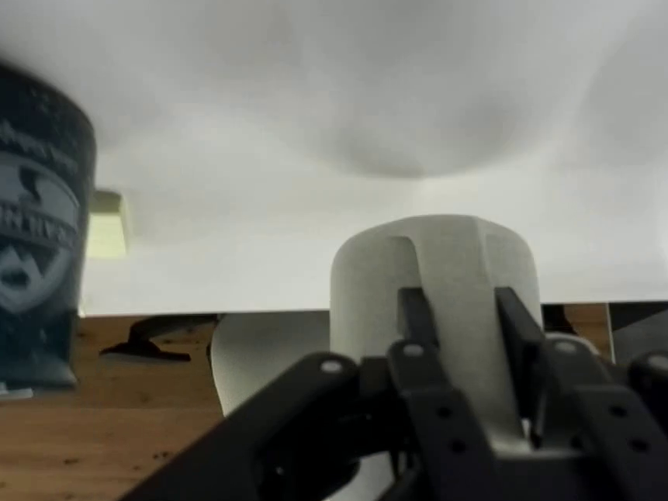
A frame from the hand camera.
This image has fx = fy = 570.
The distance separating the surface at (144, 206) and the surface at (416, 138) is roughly 145 millimeters.
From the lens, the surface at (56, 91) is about 179 millimeters away.
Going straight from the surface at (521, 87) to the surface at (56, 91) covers 144 millimeters.
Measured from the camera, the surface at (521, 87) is 175 millimeters away.
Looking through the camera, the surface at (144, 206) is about 284 millimeters away.
